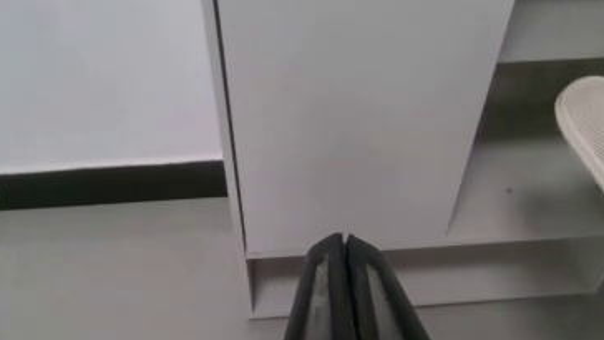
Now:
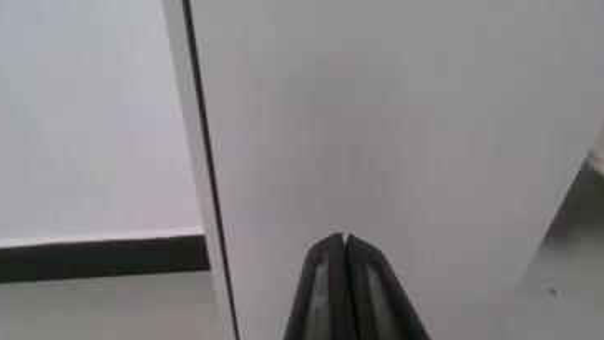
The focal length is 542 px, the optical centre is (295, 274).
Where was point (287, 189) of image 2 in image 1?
[282, 59]
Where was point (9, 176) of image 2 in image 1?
[48, 105]
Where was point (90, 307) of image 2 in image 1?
[113, 226]
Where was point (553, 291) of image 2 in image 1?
[503, 189]
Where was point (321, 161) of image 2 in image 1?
[305, 35]
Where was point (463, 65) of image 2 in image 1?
out of view
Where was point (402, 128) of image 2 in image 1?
[362, 7]
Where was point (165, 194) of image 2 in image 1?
[178, 123]
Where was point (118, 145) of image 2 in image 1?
[141, 76]
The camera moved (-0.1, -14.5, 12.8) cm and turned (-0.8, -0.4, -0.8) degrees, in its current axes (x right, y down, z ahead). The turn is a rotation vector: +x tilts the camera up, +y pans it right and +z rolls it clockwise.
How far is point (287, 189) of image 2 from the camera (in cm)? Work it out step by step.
In image 1: (282, 59)
Lens distortion: small
Without the rotation = (282, 59) rotated by (0.8, 0.4, 0.8) degrees = (289, 50)
Parallax in y = 50 - 189 = -139 px
Pixels from centre = 50 - 274 = -224 px
Depth = (focal length * move down - pixels from centre * move ahead) / parallax = (542 * (-14.5) - (-224) * 12.8) / (-139) = (-7859 - (-2867.2)) / (-139) = -4991.8 / (-139) = 35.9 cm
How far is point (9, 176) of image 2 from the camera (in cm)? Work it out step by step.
In image 1: (48, 105)
Lens distortion: small
Without the rotation = (48, 105) rotated by (0.8, 0.4, 0.8) degrees = (54, 94)
Parallax in y = 94 - 176 = -82 px
Pixels from centre = 94 - 274 = -180 px
Depth = (focal length * move down - pixels from centre * move ahead) / parallax = (542 * (-14.5) - (-180) * 12.8) / (-82) = (-7859 - (-2304)) / (-82) = -5555 / (-82) = 67.7 cm
